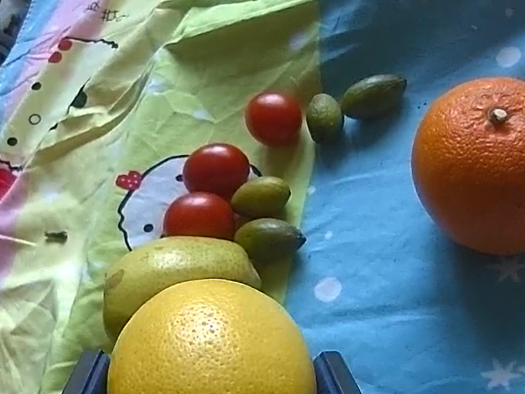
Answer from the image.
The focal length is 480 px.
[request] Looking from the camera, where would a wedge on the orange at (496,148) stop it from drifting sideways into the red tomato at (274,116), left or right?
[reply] left
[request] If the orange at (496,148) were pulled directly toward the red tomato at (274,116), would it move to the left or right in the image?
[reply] left
